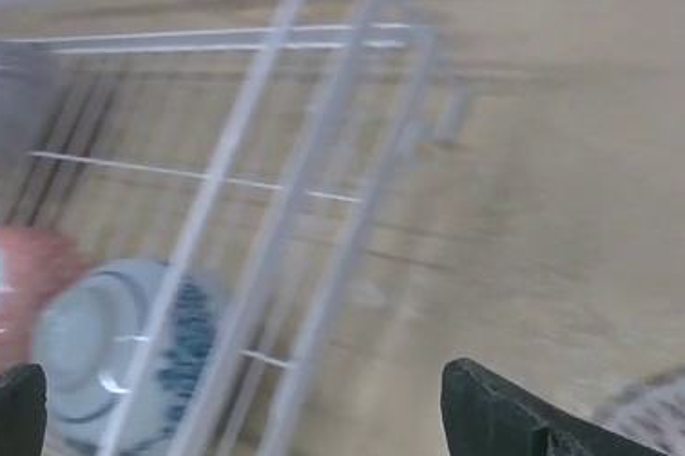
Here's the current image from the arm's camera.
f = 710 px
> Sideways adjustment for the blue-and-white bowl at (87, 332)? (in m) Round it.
0.07 m left.
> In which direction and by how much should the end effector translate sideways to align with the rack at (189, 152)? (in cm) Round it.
Estimate: 4 cm left.
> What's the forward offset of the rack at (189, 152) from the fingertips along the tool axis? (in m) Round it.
0.30 m in the pointing direction.
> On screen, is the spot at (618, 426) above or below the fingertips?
The spot at (618, 426) appears below the fingertips in the picture.
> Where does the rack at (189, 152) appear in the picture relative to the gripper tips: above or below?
In the picture, the rack at (189, 152) is above the gripper tips.
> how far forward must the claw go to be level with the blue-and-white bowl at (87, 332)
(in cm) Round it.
12 cm.
